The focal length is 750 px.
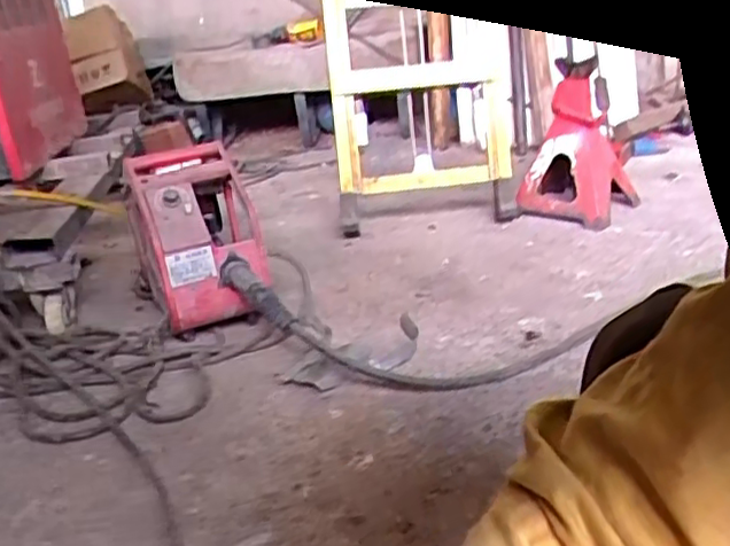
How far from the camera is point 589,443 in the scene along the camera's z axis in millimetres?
316

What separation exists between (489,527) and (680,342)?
116mm

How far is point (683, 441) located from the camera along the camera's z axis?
0.896 ft

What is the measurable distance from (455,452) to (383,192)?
839mm

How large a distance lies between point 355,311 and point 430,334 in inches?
7.72

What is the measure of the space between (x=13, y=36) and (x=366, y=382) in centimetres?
93.4

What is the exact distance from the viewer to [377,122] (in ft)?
8.50

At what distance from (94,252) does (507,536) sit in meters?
1.78

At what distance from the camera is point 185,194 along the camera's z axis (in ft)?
4.27

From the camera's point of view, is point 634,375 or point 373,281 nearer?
point 634,375

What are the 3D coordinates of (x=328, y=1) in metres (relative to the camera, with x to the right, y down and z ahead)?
(-0.083, -0.625, 1.727)

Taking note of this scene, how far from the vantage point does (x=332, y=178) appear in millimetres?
2281

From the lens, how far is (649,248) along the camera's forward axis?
1.58 meters

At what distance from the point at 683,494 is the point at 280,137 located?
2600mm

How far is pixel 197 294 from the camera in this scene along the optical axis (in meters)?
1.30

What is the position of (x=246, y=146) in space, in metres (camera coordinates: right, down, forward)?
(-0.411, -0.438, 2.593)

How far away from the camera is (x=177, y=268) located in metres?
1.27

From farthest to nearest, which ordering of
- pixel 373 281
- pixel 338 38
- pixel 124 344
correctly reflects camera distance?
1. pixel 338 38
2. pixel 373 281
3. pixel 124 344

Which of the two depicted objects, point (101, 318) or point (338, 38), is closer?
point (101, 318)

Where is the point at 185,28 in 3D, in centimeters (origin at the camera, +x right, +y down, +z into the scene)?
(-50.6, -69.1, 211.5)

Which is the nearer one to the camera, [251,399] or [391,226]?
[251,399]

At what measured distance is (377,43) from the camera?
2042mm

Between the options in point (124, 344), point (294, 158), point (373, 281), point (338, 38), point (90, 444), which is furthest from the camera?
point (294, 158)
